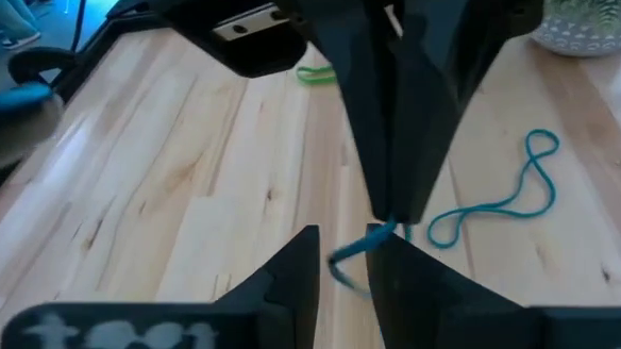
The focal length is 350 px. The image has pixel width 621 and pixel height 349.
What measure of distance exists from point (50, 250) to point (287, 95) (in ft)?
0.857

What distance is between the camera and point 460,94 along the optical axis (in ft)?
0.306

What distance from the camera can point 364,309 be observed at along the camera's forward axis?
0.218 metres

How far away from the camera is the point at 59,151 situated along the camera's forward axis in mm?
383

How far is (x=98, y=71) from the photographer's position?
482 millimetres

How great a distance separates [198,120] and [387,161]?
1.052ft

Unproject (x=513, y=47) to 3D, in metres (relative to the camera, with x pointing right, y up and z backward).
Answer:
(0.209, 0.131, -0.352)

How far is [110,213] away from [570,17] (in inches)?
17.18

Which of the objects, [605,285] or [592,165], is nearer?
[605,285]

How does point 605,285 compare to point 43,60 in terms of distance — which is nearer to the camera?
point 605,285

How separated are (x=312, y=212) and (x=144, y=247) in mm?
140

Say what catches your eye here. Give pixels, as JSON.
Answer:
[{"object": "band", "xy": [357, 256]}]

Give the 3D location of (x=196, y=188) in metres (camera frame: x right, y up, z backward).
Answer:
(-0.103, -0.013, -0.310)

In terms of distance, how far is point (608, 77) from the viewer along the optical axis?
0.303 meters

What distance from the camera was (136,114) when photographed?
0.400 m

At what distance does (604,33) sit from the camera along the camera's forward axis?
0.290 metres

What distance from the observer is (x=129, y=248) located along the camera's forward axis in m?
0.282

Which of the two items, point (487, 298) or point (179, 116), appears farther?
point (179, 116)
